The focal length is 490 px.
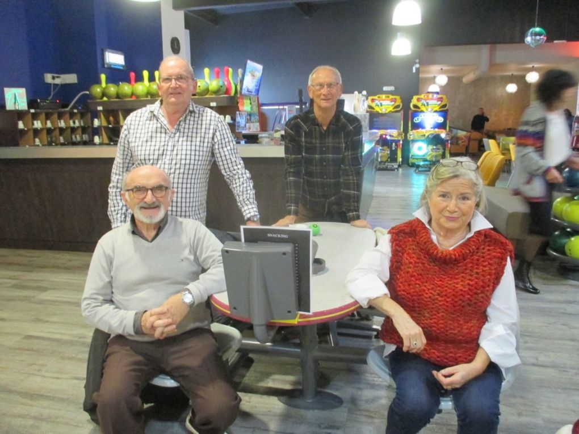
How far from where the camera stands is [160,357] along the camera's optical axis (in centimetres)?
195

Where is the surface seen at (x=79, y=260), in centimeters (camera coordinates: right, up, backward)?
(-212, -44, -499)

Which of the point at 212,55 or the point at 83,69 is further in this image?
the point at 212,55

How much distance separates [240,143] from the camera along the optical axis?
5023 millimetres

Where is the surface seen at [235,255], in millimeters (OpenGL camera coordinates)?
(-167, -120, -1535)

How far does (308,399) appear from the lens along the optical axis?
2479 millimetres

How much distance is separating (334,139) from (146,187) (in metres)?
1.37

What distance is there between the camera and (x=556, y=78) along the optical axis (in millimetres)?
3412

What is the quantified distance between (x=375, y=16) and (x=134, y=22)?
19.5 feet

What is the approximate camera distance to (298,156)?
307cm

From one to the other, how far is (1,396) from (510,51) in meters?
16.8

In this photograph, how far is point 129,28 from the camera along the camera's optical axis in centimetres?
941

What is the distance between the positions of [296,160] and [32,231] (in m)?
3.69

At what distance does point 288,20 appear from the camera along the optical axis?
41.2 feet

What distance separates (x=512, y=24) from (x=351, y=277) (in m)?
11.8

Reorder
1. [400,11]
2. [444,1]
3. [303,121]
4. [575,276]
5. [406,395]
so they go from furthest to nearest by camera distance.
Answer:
1. [444,1]
2. [400,11]
3. [575,276]
4. [303,121]
5. [406,395]

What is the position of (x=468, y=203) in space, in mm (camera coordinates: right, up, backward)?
(629, 48, -1737)

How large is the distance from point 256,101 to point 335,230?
4.38m

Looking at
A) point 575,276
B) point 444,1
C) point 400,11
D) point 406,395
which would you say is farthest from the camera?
point 444,1

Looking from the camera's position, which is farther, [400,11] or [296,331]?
[400,11]

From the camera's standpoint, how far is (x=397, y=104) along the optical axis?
480 inches

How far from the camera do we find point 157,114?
255 centimetres
